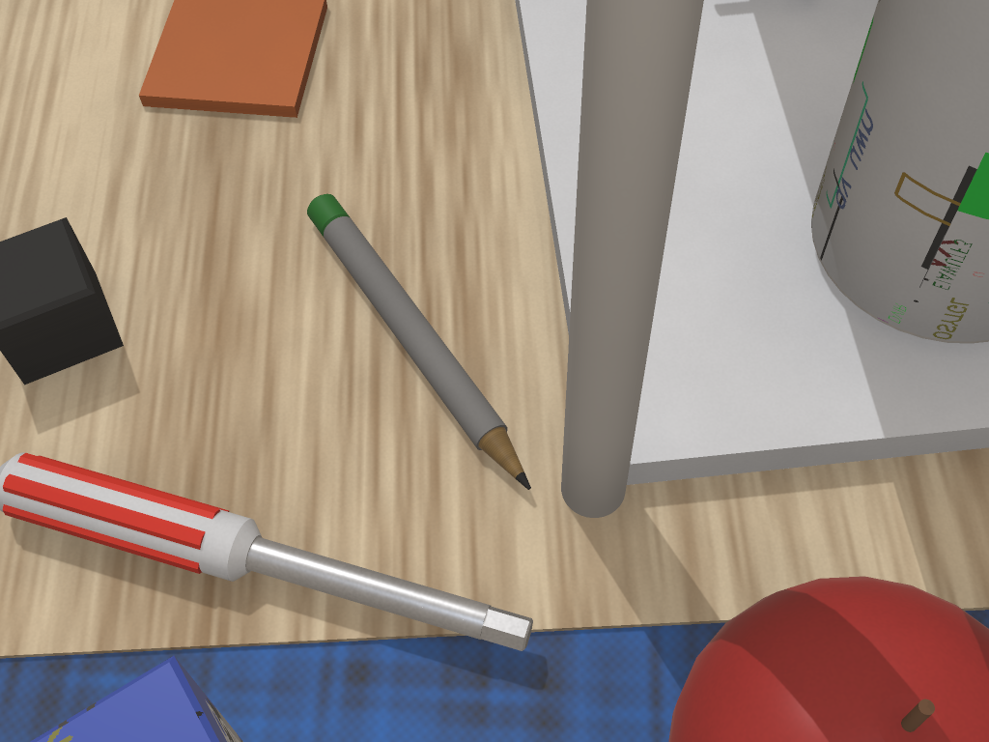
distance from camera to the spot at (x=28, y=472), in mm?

278 mm or so.

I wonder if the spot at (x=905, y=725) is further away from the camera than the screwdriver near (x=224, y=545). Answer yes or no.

No.

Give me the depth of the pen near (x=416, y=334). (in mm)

It's roughly 303 mm from the lens.

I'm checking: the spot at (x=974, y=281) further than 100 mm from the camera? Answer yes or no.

Yes.

